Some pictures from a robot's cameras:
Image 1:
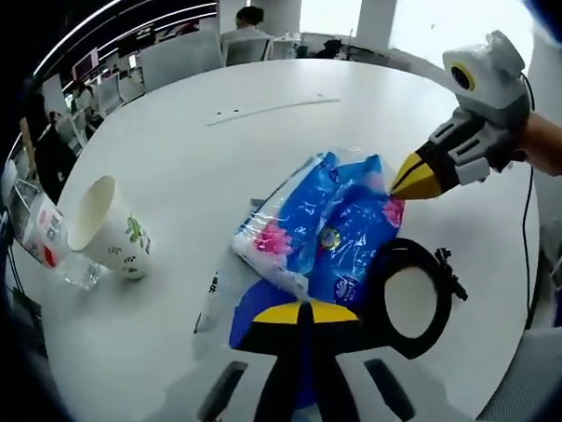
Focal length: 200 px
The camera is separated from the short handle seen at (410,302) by 0.129 metres.
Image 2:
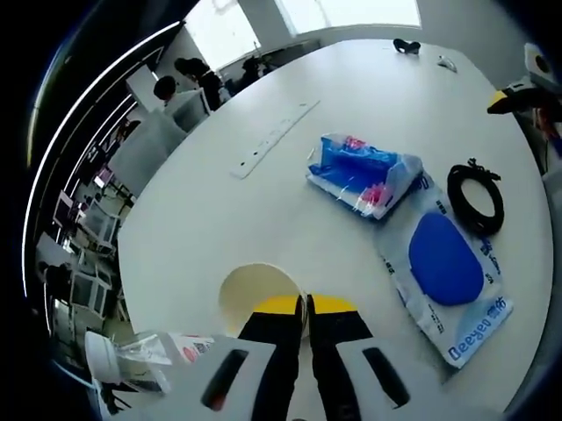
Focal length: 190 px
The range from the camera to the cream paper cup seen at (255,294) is 0.120 metres.
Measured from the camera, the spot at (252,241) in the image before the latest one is 0.134 metres away.
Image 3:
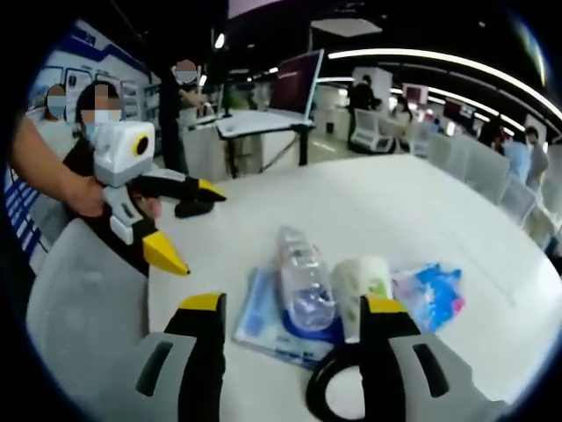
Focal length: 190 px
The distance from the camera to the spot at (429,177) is 0.603 metres.
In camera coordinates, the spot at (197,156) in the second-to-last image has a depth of 0.486 metres.
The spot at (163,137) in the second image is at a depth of 0.774 metres.
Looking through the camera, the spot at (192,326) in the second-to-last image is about 0.204 metres away.
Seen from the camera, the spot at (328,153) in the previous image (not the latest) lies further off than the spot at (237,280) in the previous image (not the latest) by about 0.116 metres.
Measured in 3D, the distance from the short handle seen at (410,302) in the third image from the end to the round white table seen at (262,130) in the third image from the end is 0.295 metres.
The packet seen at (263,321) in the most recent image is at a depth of 0.190 metres.
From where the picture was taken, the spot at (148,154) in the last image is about 0.168 metres away.
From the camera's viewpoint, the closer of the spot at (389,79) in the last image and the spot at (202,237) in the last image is the spot at (202,237) in the last image.
